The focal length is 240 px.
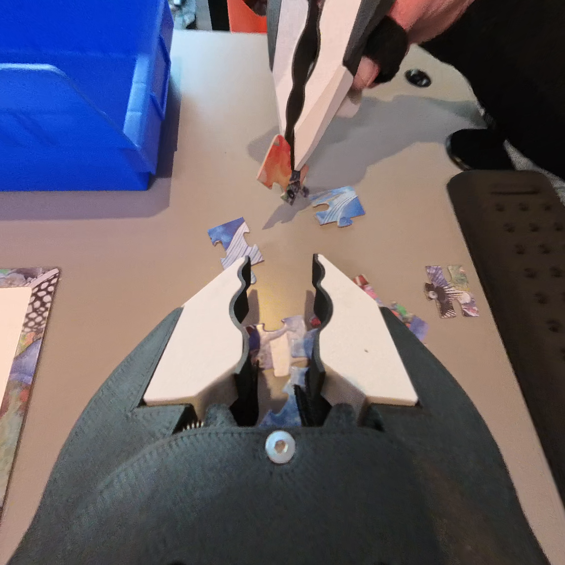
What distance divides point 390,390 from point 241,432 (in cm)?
4.0

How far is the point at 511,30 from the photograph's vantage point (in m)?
0.183

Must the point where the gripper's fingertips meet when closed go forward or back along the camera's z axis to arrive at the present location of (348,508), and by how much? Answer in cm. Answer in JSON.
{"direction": "back", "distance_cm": 11.0}

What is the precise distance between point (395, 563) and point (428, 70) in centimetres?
44.7

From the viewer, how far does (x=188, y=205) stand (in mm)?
215

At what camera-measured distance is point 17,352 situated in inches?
6.52

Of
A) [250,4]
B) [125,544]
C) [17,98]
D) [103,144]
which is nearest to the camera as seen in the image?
[125,544]

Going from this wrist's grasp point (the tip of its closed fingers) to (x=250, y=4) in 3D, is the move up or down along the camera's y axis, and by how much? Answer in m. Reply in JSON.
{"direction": "up", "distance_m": 1.540}

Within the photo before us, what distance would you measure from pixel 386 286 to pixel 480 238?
0.326 ft

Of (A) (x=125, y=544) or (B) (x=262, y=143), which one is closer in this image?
(A) (x=125, y=544)

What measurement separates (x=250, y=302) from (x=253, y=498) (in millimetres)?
151

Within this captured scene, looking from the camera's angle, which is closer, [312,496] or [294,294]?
[312,496]

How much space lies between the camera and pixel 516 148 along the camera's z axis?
257mm

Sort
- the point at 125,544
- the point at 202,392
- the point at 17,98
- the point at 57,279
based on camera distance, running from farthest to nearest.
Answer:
the point at 57,279
the point at 17,98
the point at 202,392
the point at 125,544

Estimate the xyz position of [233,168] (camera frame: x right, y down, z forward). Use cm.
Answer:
(-4.8, -11.1, 23.2)

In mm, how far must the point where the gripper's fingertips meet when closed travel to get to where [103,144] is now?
145

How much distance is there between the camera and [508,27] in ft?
0.599

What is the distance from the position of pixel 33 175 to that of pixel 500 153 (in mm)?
439

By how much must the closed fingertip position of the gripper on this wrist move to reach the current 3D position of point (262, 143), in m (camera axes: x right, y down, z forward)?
(-0.021, -0.128, 0.093)

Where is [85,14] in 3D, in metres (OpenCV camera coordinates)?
(-0.197, -0.268, 0.237)

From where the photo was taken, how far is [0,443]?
0.148 m

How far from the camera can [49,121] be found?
143 millimetres

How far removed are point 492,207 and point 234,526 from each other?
28.8cm

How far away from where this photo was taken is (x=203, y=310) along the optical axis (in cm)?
9.1

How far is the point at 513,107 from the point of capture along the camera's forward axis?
22.5 centimetres

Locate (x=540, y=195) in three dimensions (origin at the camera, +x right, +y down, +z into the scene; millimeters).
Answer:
(244, -82, 224)

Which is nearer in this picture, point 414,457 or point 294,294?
point 414,457
